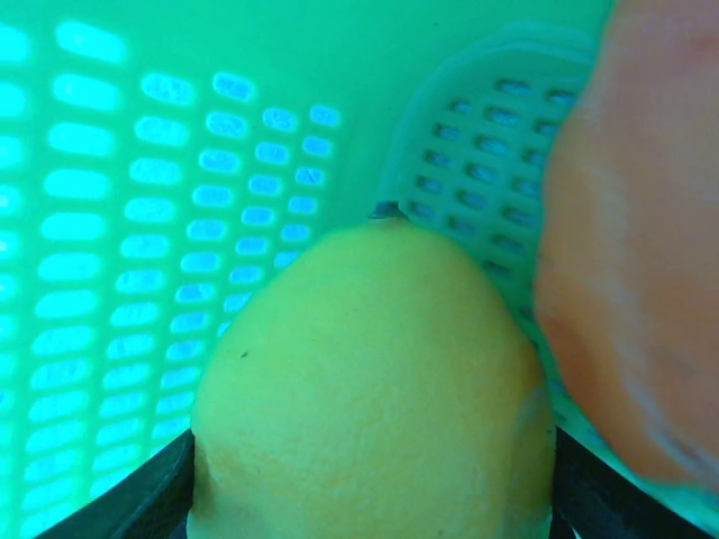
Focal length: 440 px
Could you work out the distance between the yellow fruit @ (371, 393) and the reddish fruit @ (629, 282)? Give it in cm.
about 5.8 centimeters
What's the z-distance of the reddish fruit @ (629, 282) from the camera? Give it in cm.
about 8.7 centimeters
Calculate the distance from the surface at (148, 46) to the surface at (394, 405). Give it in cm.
about 6.9 centimeters
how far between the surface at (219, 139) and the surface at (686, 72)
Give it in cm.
about 8.8 centimeters
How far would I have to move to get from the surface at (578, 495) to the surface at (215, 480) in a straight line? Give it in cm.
about 5.6 centimeters
